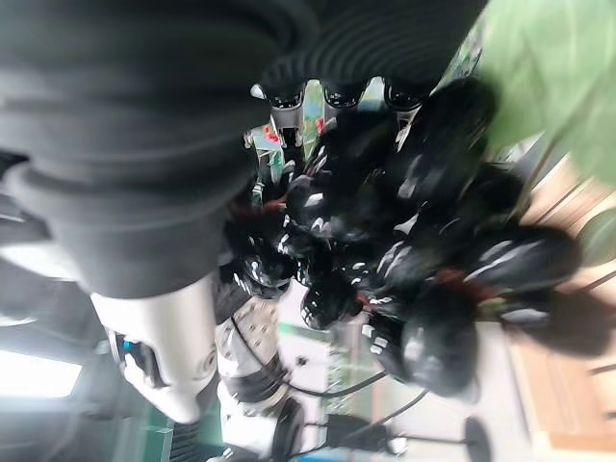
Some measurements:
### How much distance separates the camera from the surface at (382,291)? Reply in plain English.
13.0 cm from the camera.

### Estimate how far from the lens the surface at (53,225) is. Reply in plain English.
It's about 7.4 cm away.

### Are the camera and the surface at (533,35) separated by more than 30 cm? Write 1 for yes and 0 for no.
0

### So how far away from us is the surface at (441,245) in this picture? Reply in plain English.
Approximately 11.1 cm.

### I want to know how far the surface at (231,292) is from the camera. Reply in plain English.
That's 19.5 cm.

### Need depth of the surface at (180,276) from the camera. Reply in plain English.
That's 9.5 cm.

### how far away is the surface at (250,407) from the camera in this shot
Reply in plain English.
Roughly 33.2 cm.

